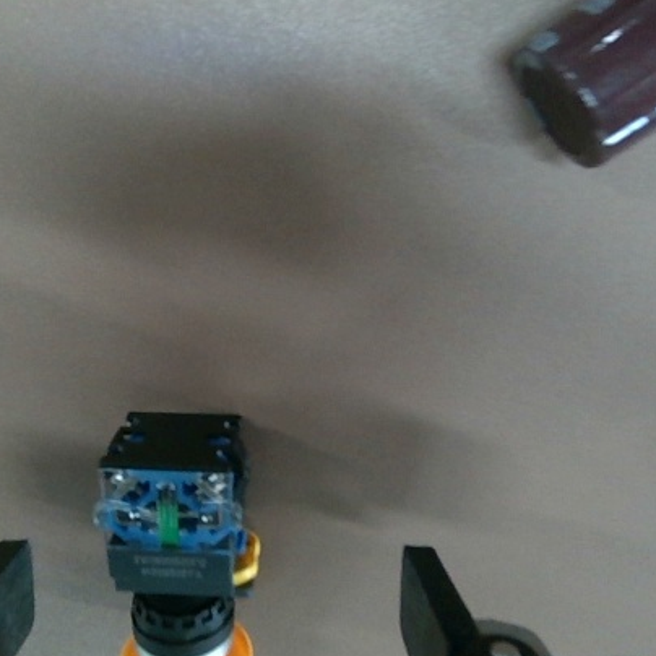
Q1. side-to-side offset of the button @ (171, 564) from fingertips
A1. left by 1.3cm

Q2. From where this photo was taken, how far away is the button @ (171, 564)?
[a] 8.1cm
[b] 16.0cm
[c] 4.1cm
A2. [b]

